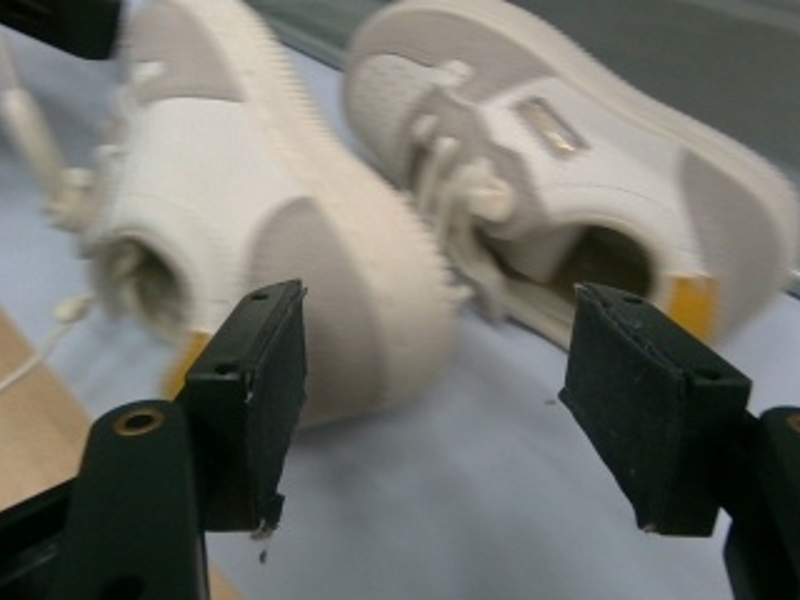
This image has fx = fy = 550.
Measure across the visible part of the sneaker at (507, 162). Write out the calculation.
Actual size ≈ 14.8 cm
Edges: (349, 64), (750, 314)
Size in pixels = √((750 - 349)² + (314 - 64)²) = 473 px
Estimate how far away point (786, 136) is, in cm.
24.7
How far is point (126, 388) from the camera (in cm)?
16.3
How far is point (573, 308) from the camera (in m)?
0.182
